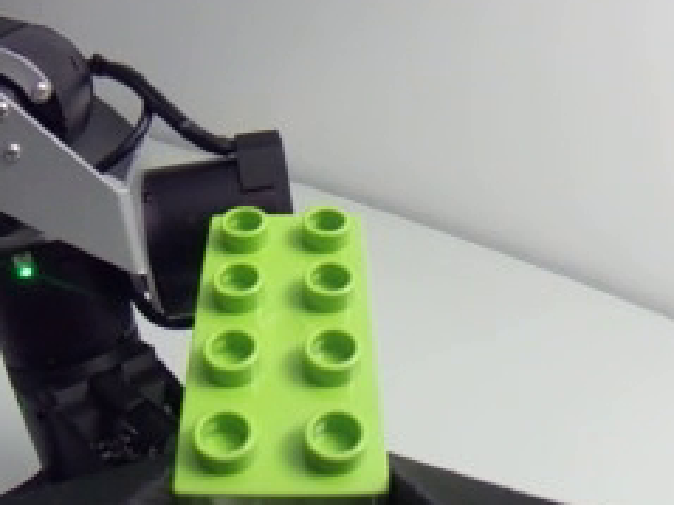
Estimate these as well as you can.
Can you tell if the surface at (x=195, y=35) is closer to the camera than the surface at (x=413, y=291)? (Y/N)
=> N
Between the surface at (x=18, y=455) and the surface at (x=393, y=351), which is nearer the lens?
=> the surface at (x=18, y=455)
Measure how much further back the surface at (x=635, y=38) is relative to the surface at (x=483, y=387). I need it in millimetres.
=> 120 millimetres
